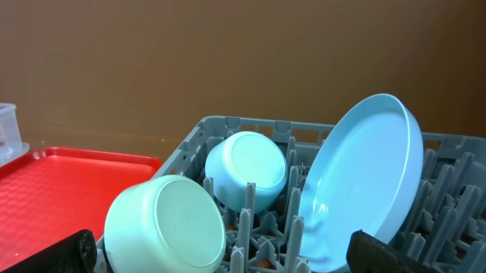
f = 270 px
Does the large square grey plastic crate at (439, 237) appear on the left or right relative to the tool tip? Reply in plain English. The answer is right.
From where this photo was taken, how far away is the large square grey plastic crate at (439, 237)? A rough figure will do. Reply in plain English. That's 33 cm.
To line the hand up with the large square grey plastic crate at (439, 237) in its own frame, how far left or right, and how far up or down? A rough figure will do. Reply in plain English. Go 27 cm right and 17 cm down.
